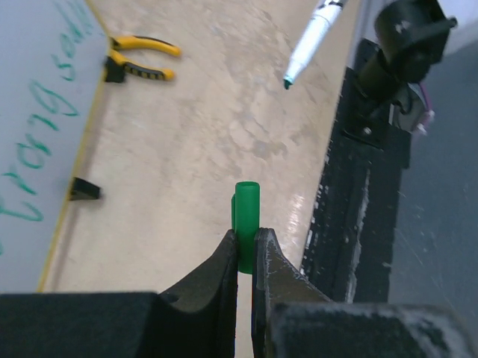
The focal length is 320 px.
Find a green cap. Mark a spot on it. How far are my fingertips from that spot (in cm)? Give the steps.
Where the fingertips would meet: at (252, 234), depth ~ 14.8 cm
Green cap: at (247, 212), depth ~ 14.2 cm
Forward = object depth - fingertip depth = 14.2 - 14.8 = -0.6 cm
Right of the fingertips ~ -0.2 cm
Down from the fingertips ~ -1.1 cm
Distance = sqrt(forward**2 + right**2 + down**2) = sqrt((-0.6)**2 + (-0.2)**2 + (-1.1)**2) = 1.3 cm
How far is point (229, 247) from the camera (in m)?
0.119
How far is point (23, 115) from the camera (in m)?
0.250
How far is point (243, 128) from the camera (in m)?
0.411
